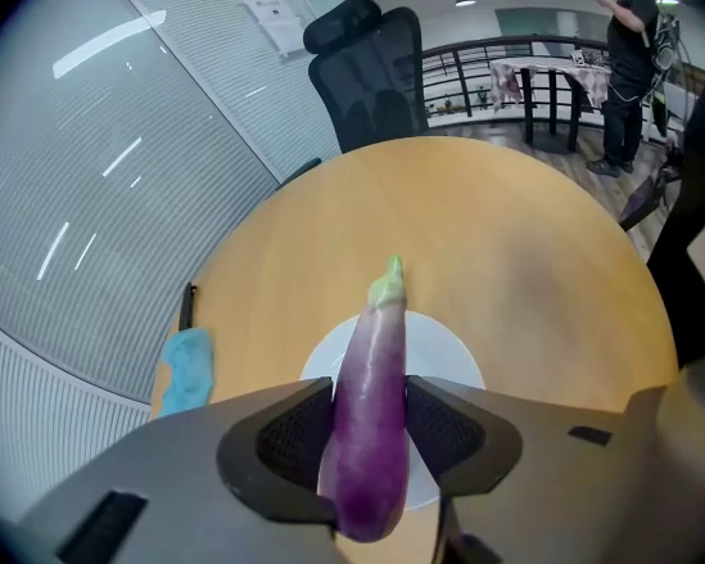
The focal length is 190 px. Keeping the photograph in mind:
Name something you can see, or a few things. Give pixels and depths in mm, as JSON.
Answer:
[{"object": "plate", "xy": [453, 343], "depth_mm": 128}, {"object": "eggplant", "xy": [374, 387], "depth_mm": 95}]

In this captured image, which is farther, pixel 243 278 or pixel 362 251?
pixel 243 278

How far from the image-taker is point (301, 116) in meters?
0.846

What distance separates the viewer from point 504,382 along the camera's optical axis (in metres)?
0.103

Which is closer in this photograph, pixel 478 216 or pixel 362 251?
pixel 478 216

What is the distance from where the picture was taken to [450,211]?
20.8 centimetres

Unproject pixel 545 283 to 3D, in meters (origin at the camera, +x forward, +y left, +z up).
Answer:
(0.118, -0.158, -0.001)

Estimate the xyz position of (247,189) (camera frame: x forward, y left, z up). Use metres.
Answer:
(0.735, 0.453, 0.392)

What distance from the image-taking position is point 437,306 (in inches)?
6.24

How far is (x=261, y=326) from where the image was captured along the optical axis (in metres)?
0.261

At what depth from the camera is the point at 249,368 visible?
9.01 inches

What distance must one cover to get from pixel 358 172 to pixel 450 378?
1.360 feet

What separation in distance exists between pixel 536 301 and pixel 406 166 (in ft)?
1.001

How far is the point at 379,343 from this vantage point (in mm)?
104

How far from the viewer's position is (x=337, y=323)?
0.659 feet

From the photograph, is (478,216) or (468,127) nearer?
(478,216)

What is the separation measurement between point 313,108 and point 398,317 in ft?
4.308

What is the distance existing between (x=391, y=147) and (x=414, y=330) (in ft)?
1.449
